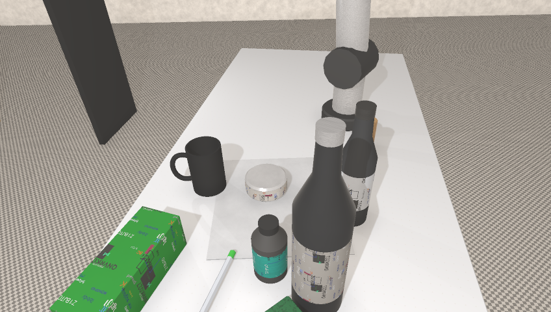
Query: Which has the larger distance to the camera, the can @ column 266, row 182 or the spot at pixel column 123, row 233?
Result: the can @ column 266, row 182
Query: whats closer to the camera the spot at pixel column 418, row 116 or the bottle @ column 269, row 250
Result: the bottle @ column 269, row 250
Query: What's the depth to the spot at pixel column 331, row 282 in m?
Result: approx. 0.447 meters
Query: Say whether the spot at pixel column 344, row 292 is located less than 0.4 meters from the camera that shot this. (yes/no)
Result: no
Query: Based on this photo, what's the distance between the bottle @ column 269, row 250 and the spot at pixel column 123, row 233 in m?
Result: approx. 0.232 meters
